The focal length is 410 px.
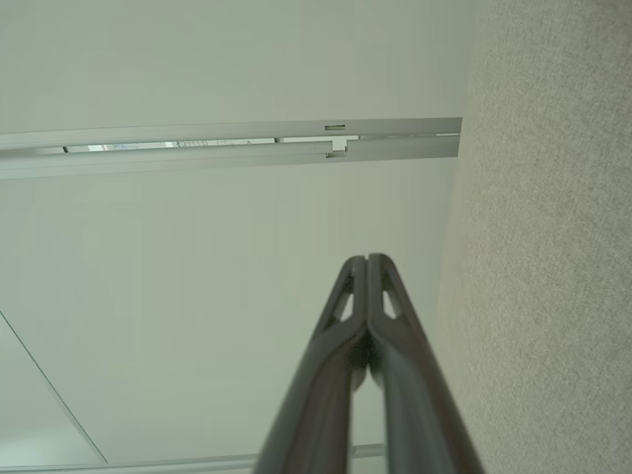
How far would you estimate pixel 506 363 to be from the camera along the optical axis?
11.20 inches

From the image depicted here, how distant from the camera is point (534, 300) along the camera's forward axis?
240 millimetres

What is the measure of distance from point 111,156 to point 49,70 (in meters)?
0.159

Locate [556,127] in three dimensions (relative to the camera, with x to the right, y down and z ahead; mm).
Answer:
(130, -59, 208)

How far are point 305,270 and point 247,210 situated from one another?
184 mm

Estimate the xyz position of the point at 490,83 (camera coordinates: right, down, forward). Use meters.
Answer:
(0.135, -0.119, 0.304)

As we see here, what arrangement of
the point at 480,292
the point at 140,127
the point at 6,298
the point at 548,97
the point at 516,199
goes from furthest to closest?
1. the point at 6,298
2. the point at 140,127
3. the point at 480,292
4. the point at 516,199
5. the point at 548,97

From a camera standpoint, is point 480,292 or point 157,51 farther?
point 157,51

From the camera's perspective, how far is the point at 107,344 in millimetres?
1028

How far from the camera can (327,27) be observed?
0.628m

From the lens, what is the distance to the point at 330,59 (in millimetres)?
654

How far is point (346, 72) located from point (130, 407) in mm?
1054

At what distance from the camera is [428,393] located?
0.207 feet

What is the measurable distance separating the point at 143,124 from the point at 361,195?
40.1 centimetres

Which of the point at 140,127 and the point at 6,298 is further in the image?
the point at 6,298

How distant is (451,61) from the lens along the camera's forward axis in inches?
25.69

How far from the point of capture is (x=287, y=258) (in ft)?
2.857

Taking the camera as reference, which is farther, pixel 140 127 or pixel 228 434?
pixel 228 434

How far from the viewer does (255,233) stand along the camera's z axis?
83.6cm

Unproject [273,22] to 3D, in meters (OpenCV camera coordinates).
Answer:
(-0.064, -0.329, 0.626)

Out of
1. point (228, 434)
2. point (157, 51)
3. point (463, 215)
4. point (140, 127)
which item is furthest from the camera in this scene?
point (228, 434)

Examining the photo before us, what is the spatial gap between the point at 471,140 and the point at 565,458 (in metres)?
0.254

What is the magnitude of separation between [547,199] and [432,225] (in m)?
0.603
